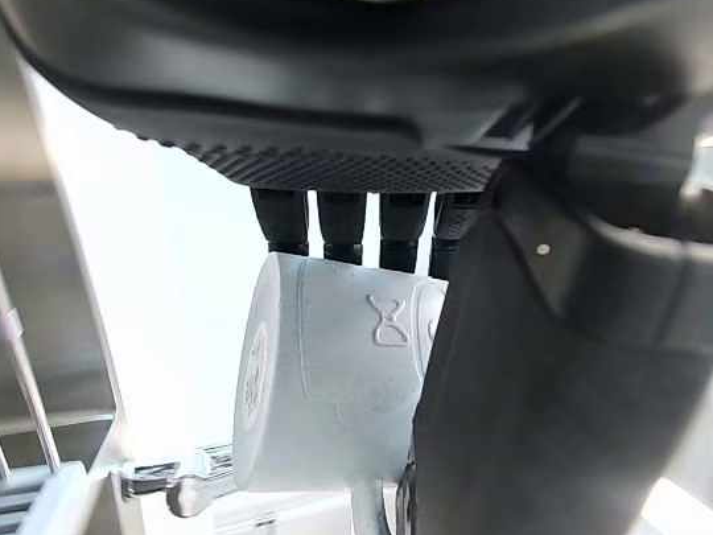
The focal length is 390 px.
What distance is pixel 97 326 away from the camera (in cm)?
37.4

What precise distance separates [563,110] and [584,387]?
33 mm

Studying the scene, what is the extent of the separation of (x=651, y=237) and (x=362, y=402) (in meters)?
0.07

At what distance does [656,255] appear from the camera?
0.04m

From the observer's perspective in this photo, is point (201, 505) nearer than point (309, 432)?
No

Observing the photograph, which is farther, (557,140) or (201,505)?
(201,505)

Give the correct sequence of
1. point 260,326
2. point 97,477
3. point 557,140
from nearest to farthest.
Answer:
point 557,140 → point 260,326 → point 97,477

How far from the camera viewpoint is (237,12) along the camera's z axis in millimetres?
41

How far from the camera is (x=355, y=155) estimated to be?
0.06m

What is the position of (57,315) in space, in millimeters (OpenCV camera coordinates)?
(-263, 43, 356)

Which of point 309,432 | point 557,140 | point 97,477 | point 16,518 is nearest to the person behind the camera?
point 557,140

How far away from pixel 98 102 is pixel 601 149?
6.0 centimetres

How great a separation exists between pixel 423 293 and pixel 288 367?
0.04 metres

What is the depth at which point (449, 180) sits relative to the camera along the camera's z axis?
7.2 centimetres

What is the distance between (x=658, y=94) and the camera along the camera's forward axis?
4.4cm

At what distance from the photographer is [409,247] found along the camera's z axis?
13.3cm

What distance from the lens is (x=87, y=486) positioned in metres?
0.32

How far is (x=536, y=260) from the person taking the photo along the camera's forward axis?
0.04 meters

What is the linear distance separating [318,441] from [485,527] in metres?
0.05

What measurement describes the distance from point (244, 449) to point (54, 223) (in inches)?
13.27

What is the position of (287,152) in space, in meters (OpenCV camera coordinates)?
(-0.011, -0.019, 0.067)

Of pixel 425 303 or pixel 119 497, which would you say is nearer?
pixel 425 303

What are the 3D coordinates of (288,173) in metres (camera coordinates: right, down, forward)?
(-0.013, -0.018, 0.078)
